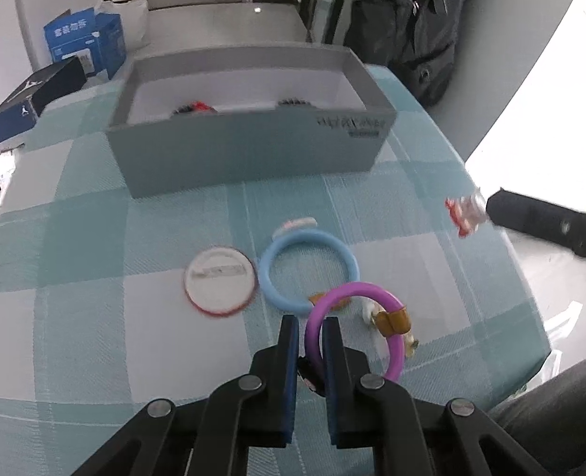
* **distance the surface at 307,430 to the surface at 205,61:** 26 centimeters
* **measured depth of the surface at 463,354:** 16 centimeters
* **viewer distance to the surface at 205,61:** 20 centimeters
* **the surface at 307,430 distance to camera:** 13 centimeters
